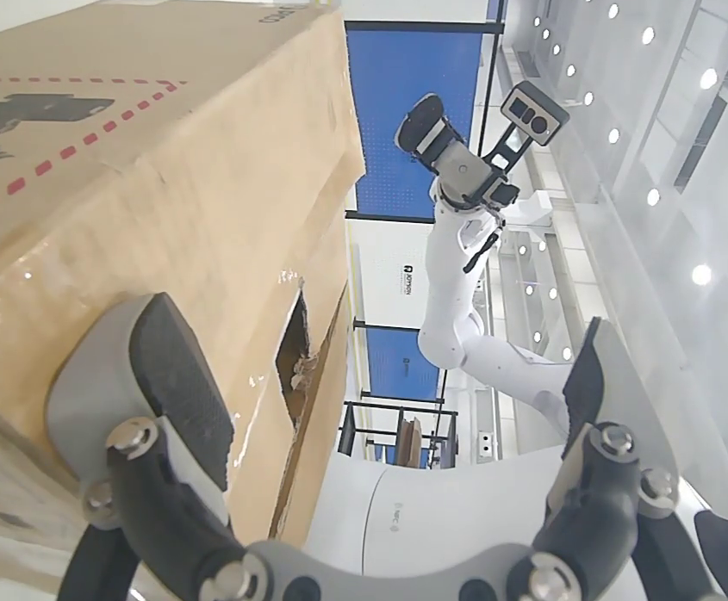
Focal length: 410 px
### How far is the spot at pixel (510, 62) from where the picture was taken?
6.567 meters.

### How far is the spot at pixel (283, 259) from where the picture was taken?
0.194 meters.

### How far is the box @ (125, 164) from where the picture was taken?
0.098 meters.

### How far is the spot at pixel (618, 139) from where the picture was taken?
5.841 meters.

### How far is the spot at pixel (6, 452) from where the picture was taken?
0.076 meters.

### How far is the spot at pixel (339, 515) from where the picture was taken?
0.544 meters.

